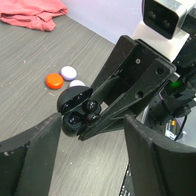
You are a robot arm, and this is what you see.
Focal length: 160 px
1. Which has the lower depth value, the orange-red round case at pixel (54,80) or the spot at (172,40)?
The spot at (172,40)
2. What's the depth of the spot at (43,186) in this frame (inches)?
3.9 inches
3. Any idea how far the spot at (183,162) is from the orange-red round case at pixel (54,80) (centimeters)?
42.2 centimeters
